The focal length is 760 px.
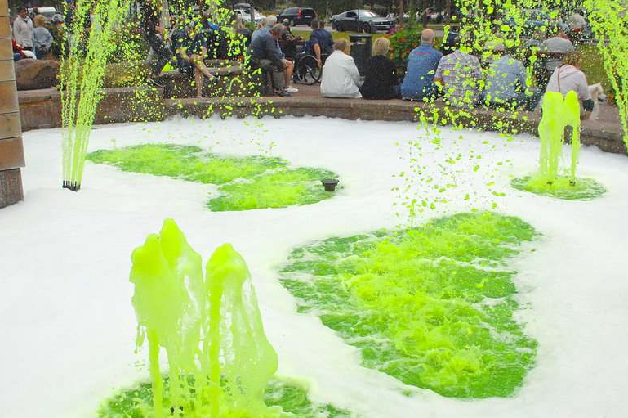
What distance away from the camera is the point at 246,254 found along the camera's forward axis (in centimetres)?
512

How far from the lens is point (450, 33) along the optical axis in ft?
56.5

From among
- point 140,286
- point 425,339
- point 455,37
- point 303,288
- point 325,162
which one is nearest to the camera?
point 140,286

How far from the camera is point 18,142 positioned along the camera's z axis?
6.06 metres

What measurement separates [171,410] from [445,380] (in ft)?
4.06

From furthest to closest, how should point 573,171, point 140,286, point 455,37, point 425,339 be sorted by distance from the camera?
point 455,37
point 573,171
point 425,339
point 140,286

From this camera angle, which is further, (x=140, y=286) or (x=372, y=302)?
(x=372, y=302)

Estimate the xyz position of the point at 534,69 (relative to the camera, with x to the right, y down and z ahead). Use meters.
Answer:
(3.71, -2.33, 12.75)

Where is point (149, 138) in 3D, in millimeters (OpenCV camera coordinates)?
(-2049, -875, 9483)

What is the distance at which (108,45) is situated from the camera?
12.1 meters

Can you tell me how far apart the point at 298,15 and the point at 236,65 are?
89.6ft

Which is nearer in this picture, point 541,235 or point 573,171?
point 541,235

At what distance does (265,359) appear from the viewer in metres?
2.99

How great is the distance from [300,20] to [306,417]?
38095 mm

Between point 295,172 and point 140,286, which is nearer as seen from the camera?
point 140,286

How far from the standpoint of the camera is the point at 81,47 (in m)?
13.2

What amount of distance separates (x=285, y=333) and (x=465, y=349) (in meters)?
0.93

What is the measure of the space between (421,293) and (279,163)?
3950 mm

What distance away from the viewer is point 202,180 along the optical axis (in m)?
7.33

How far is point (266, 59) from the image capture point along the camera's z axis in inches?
468

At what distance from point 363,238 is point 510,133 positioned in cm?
410

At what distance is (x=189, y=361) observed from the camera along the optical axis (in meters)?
2.84

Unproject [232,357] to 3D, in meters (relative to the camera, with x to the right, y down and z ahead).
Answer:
(-0.34, 0.61, 3.12)
